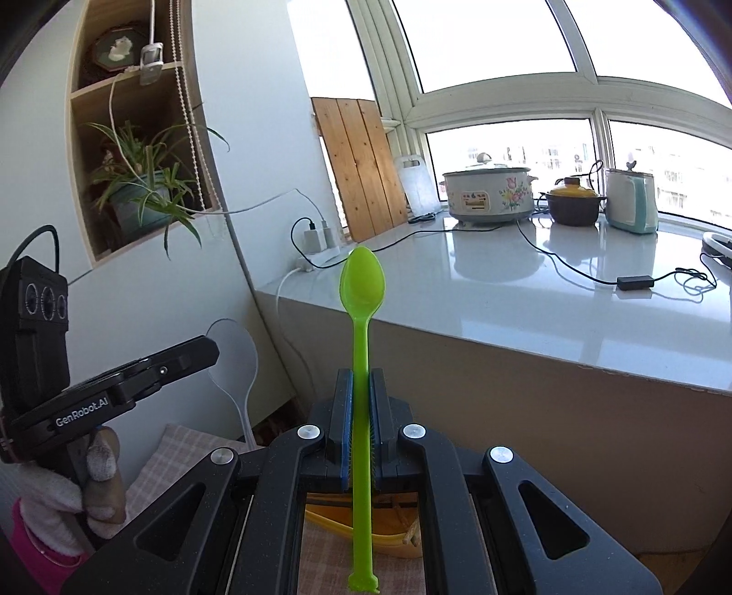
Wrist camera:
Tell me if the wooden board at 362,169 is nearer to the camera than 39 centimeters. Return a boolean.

False

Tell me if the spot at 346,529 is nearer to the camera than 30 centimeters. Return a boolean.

True

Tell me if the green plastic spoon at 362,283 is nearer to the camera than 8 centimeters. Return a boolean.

False

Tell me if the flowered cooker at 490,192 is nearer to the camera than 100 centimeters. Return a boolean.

True

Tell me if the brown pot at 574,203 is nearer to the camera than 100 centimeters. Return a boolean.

True

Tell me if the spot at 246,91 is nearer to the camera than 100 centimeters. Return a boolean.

True

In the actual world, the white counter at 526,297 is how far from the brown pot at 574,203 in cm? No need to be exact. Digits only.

45

